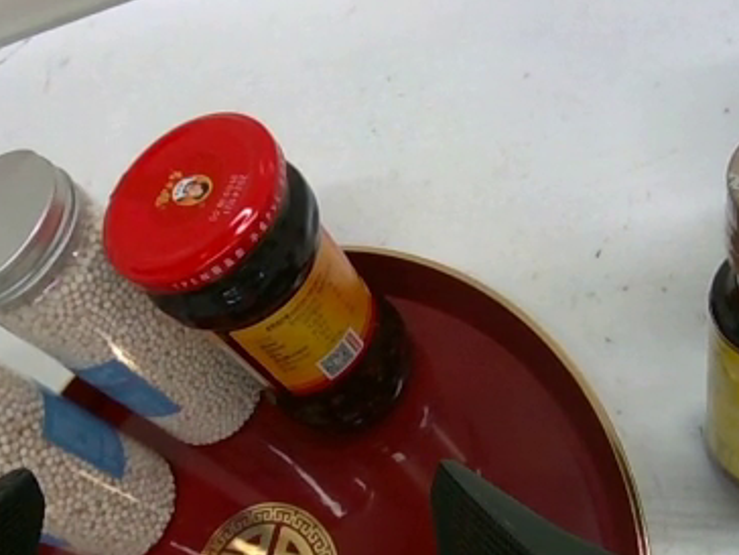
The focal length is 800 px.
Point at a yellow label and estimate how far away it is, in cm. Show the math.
Position in the image: (309, 342)
Edges: (269, 372), (360, 277)
Size in pixels = √((360 - 269)² + (372 - 277)²) = 132 px
Physical size ≈ 4.9 cm
Depth = focal length × physical size / size in pixels = 800 × 4.9 / 132 = 29.7 cm
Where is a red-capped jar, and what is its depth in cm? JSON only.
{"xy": [210, 220], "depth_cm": 24.3}
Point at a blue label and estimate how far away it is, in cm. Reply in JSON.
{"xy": [110, 377], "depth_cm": 31.9}
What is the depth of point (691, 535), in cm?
26.8
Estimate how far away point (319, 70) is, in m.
0.462
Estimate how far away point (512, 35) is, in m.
0.401
